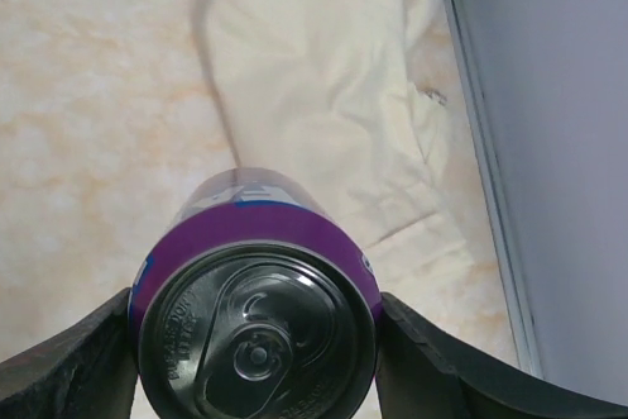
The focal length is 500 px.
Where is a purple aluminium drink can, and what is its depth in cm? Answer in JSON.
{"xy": [255, 308], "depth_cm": 11.1}
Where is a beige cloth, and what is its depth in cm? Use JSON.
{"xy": [306, 39], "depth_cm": 42.8}
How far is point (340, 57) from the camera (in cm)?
43.0
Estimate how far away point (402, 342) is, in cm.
10.6
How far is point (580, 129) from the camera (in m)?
0.46
